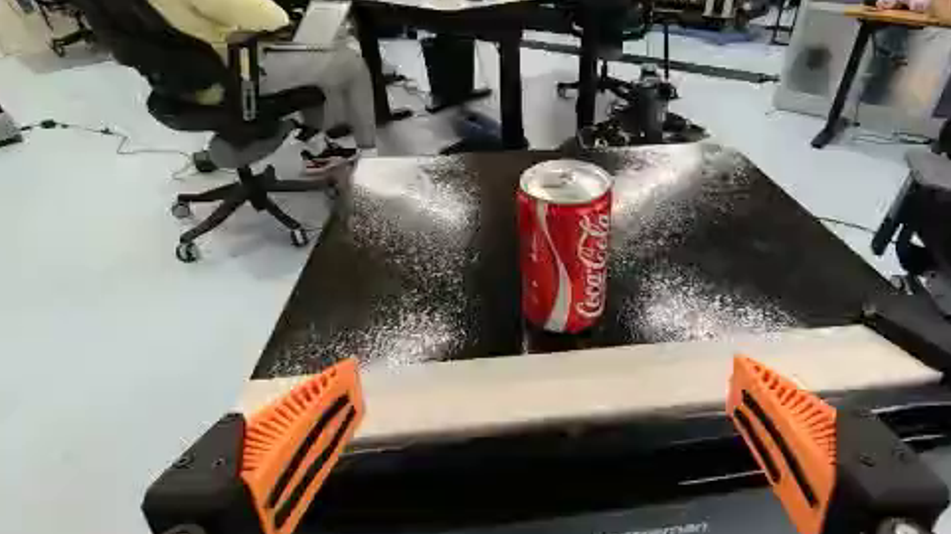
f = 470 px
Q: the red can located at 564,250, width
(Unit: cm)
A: 5.4 cm
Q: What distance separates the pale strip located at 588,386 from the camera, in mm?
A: 275 mm
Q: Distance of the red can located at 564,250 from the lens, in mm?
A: 275 mm
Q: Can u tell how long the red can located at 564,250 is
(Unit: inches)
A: 4.4 in
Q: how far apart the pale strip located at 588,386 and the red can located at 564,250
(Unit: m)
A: 0.081 m
